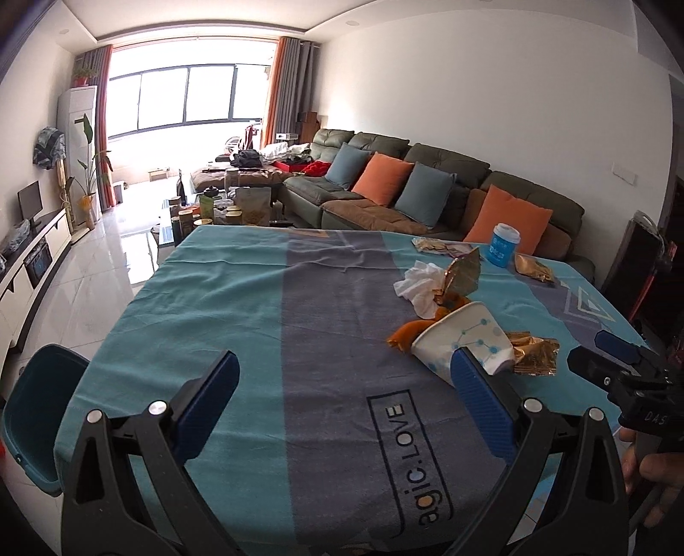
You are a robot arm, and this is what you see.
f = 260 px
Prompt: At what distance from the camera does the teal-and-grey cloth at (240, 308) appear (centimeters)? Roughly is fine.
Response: 27

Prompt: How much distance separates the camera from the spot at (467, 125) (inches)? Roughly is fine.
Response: 65

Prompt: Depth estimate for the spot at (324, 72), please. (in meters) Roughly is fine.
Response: 2.98

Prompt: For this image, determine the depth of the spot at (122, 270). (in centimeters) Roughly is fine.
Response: 145

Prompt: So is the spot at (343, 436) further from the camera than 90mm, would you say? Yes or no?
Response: yes

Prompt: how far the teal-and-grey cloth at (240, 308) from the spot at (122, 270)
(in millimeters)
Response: 1963

